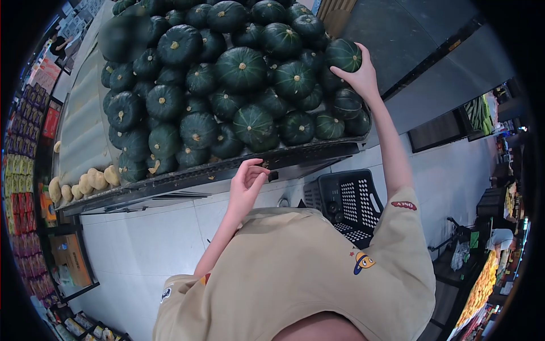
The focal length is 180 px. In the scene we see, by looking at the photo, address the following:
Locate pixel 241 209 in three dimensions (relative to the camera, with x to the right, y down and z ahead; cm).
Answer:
(-5.4, 6.2, 32.7)

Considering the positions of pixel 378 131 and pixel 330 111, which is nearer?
pixel 378 131

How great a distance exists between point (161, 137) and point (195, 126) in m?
0.088

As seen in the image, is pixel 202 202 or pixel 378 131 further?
pixel 202 202

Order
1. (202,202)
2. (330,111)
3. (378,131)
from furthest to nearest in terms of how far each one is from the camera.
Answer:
(202,202) → (330,111) → (378,131)

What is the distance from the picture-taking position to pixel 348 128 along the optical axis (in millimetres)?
476

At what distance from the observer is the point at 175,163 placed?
17.49 inches

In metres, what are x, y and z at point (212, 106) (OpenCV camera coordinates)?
(-0.147, -0.181, 0.403)

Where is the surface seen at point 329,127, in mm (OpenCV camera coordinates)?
(164, -137, 448)

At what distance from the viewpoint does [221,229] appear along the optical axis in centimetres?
34.0

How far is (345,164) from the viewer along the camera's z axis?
1554 mm

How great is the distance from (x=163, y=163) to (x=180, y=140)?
0.313 feet

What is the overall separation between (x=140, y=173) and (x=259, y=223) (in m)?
0.365

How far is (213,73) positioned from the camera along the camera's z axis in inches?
13.00

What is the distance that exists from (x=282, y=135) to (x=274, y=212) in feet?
0.718

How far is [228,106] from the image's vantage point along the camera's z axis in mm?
381

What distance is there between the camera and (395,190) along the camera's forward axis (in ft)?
0.980

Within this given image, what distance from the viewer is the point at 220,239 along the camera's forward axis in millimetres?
339

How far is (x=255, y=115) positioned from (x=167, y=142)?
207 mm

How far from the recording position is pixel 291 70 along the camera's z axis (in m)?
0.331

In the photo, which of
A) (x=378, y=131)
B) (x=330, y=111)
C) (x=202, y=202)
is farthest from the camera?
(x=202, y=202)

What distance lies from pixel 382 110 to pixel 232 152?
0.367m
